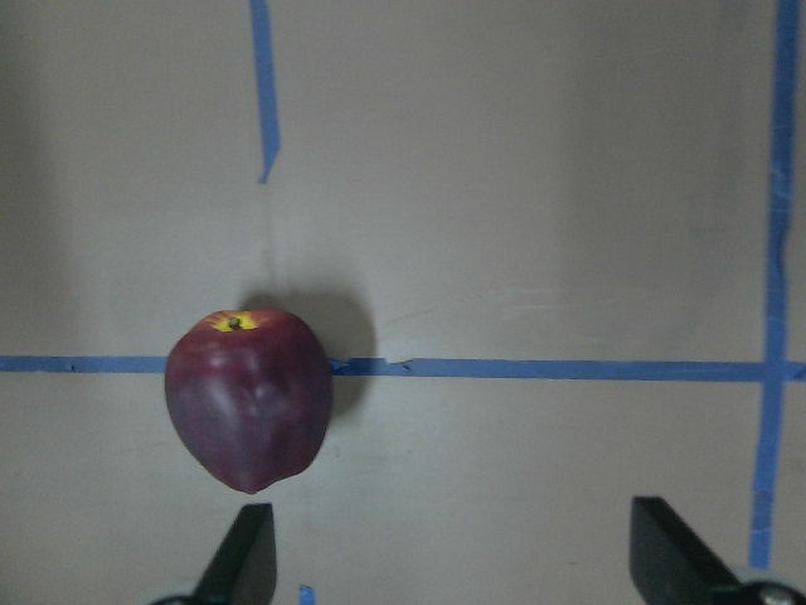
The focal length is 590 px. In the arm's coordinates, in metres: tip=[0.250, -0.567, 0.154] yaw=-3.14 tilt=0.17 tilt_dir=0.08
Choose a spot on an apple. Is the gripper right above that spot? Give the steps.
Apple: at (247, 374)
Spot straight below the gripper: (476, 378)
Error right in the picture: about -0.099 m
Error up in the picture: about 0.014 m
Picture right, in the arm's axes = (cos(yaw), sin(yaw)) = (cos(-3.14), sin(-3.14)) = (-1.000, -0.002)
Picture up, in the arm's axes = (-sin(yaw), cos(yaw)) = (0.002, -1.000)
Move = error right * picture right + error up * picture up = -0.099 * (-1.000, -0.002) + 0.014 * (0.002, -1.000) = (0.099, -0.014) m
Goal = tip + move = (0.250, -0.567) + (0.099, -0.014) = (0.349, -0.581) m
Length of the move = sqrt(0.099^2 + (-0.014)^2) = 0.100 m
Lined up (within 0.02 m)? 0.100 >= 0.02, so no
